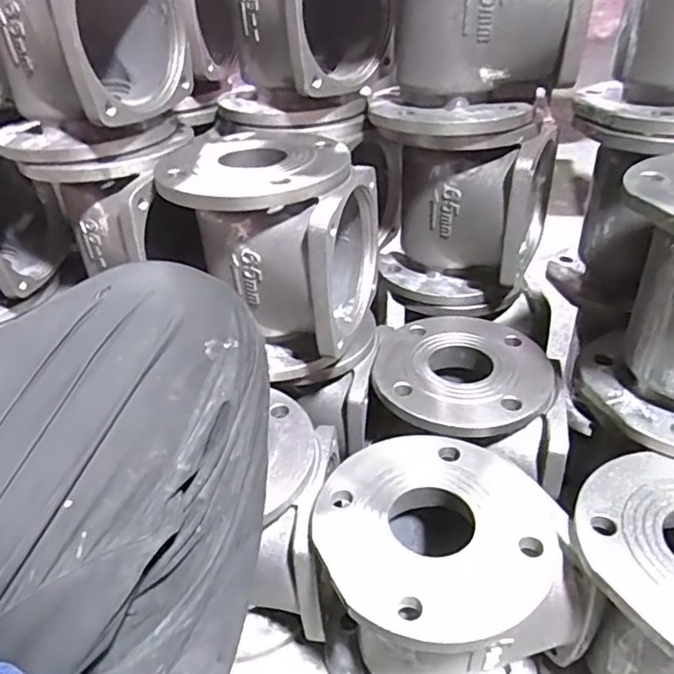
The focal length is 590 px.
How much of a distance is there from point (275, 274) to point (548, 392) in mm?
284

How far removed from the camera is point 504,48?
1.745 feet

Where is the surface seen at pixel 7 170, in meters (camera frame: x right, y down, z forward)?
(-0.397, -0.201, 0.704)

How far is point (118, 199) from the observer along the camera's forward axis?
0.563m

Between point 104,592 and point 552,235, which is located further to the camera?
point 552,235

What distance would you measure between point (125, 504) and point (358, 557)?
0.198m

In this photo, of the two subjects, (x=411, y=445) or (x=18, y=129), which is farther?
(x=18, y=129)

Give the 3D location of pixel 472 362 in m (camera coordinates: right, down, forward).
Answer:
(0.146, 0.027, 0.633)

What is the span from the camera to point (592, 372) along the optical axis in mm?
541

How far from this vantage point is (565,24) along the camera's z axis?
534mm

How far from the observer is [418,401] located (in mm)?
554

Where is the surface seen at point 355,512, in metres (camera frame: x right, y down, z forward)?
(0.015, 0.138, 0.460)

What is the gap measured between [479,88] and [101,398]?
46.0 cm

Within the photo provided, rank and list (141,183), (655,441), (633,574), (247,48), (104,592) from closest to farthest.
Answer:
(104,592) → (633,574) → (655,441) → (141,183) → (247,48)

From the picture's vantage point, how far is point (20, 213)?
734 millimetres

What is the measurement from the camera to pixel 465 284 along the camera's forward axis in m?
0.692

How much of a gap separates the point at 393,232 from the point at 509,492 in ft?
1.273

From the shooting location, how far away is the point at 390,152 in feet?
2.180

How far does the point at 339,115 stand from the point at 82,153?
0.261 metres

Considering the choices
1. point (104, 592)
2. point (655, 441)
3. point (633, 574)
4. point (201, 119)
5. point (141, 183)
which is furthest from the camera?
point (201, 119)

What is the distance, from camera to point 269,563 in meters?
0.485

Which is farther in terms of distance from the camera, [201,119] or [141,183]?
[201,119]

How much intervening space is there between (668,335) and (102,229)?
0.533 metres
